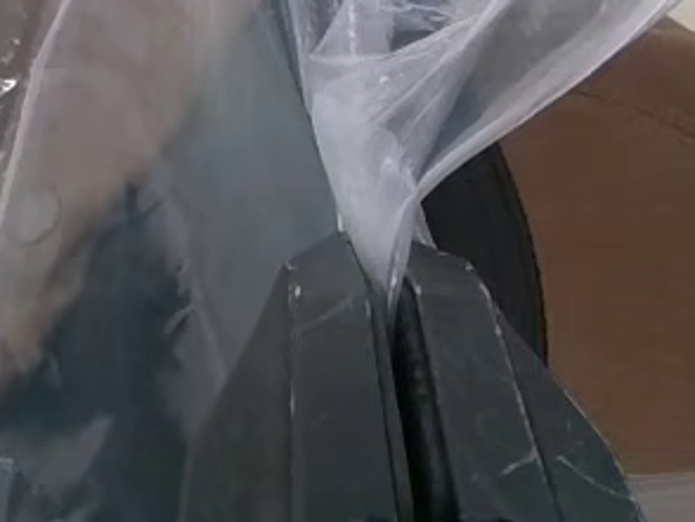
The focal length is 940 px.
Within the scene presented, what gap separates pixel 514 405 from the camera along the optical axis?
2.81 inches

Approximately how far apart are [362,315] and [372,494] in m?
0.018

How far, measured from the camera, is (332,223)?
3.91 inches

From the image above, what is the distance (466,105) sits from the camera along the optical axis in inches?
4.16

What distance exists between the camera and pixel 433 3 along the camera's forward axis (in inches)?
4.43

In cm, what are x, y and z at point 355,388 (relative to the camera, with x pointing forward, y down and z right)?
(7.0, 1.0, 0.1)

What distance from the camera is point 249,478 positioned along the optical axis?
6.4cm

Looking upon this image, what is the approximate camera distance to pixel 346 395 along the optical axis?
0.229ft

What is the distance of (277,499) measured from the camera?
63 mm

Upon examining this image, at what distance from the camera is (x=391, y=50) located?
0.362 feet

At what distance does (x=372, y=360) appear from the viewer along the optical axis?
73 millimetres

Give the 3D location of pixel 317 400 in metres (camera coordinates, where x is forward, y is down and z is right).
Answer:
(0.069, 0.010, -0.002)

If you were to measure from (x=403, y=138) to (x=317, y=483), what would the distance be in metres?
0.048

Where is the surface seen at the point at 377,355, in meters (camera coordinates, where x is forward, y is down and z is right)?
(0.074, 0.007, 0.002)
